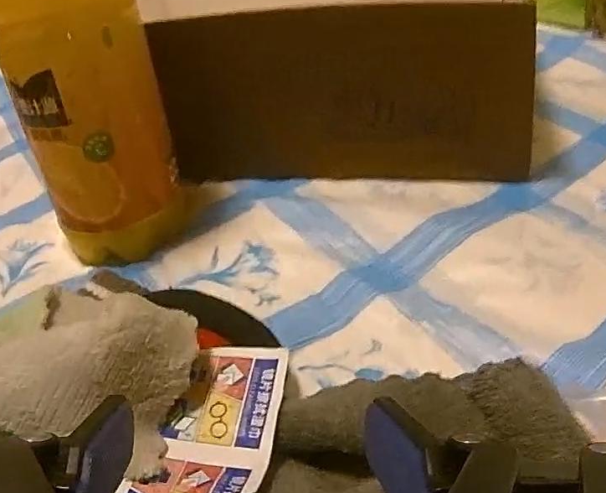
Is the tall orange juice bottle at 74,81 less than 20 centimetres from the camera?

no

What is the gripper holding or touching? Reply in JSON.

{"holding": null, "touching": "possibly the grey cloth; contact is unclear"}

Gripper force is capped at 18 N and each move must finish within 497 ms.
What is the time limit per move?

497 ms

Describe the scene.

A bottle of orange drink and a brown box stand on a white cloth with blue bands and floral prints. In front of them are crumpled grey cloths, a printed packet strip and a round black and red object partly covered by cloth. Dark gripper parts show along the bottom edge.

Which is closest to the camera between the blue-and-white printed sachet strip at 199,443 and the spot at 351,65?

the blue-and-white printed sachet strip

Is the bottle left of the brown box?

Yes, it is.

